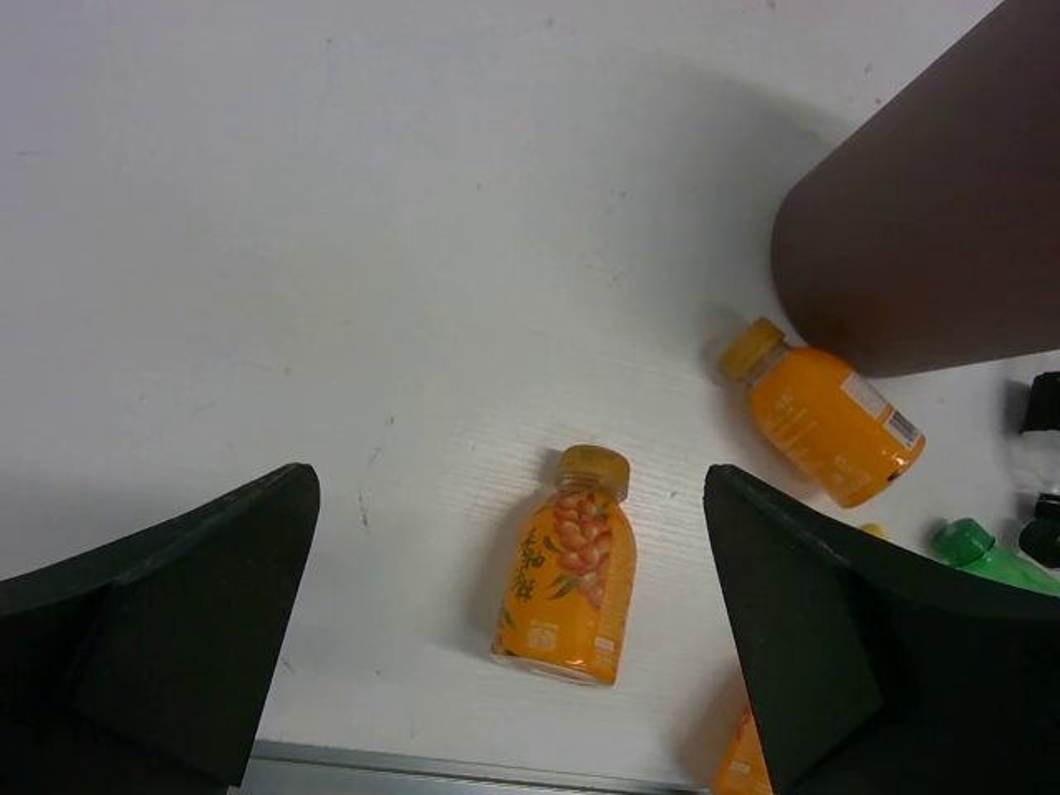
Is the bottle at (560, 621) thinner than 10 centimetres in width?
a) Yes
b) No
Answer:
a)
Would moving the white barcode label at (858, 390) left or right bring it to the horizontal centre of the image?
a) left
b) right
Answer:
a)
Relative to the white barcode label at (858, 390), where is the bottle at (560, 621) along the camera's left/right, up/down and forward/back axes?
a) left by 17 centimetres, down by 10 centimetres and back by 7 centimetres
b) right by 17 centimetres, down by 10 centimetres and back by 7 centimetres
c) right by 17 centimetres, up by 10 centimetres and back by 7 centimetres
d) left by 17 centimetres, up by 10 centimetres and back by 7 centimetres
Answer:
a)
